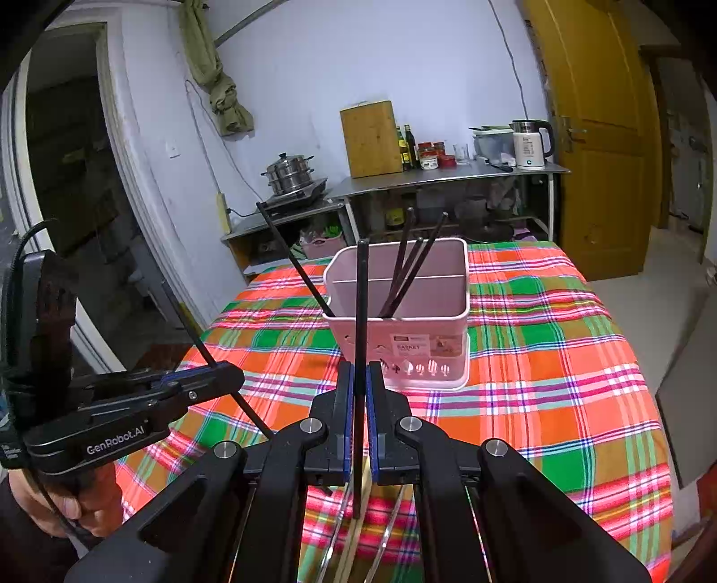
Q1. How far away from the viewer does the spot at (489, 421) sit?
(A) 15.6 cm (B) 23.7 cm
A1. B

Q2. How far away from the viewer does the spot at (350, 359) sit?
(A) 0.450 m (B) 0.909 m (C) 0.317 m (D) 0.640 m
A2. C

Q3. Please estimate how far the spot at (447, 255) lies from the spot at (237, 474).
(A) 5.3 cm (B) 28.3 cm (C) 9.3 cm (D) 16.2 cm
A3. B

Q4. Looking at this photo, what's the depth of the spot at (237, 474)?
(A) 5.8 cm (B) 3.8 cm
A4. A

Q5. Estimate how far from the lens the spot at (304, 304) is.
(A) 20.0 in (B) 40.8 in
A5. A

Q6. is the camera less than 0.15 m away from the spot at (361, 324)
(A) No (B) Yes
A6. B

